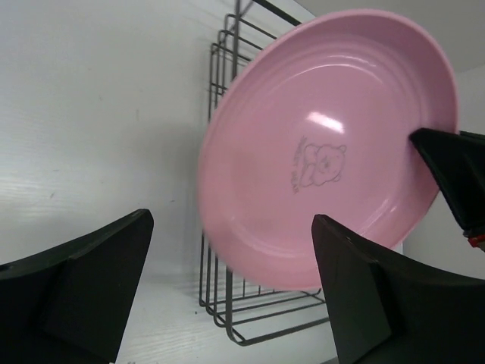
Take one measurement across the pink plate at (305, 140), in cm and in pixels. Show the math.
True span ~ 18.0 cm
Edges: (201, 215), (452, 77)
Span in pixels = sqrt((452 - 201)**2 + (215 - 77)**2) = 286 px
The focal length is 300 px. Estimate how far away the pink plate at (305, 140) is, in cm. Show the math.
Depth = focal length * true span / span in pixels = 300 * 18.0 / 286 = 18.9 cm
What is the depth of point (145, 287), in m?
0.358
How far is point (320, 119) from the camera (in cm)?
19.4
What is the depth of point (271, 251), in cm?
21.4
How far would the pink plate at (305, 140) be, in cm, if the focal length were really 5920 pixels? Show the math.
Depth = focal length * true span / span in pixels = 5920 * 18.0 / 286 = 372.6 cm
